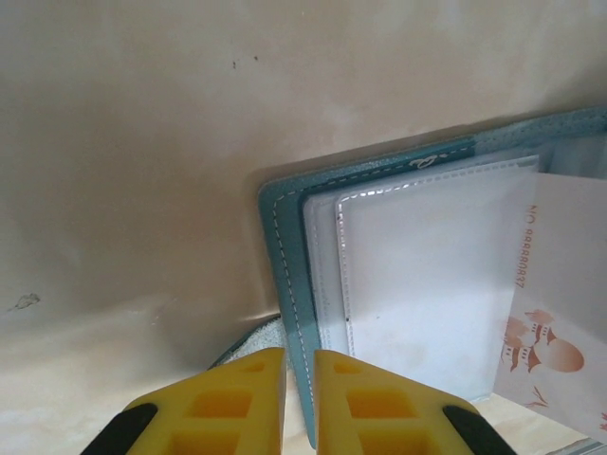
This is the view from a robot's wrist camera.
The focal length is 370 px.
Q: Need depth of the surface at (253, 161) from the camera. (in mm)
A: 86 millimeters
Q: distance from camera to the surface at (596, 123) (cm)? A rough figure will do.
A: 10 centimeters
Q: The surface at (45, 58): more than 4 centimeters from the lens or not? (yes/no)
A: yes
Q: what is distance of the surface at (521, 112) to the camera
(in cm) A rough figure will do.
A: 10 centimeters
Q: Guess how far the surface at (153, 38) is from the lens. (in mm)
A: 71 millimeters
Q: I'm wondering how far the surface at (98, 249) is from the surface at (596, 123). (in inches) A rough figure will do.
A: 5 inches
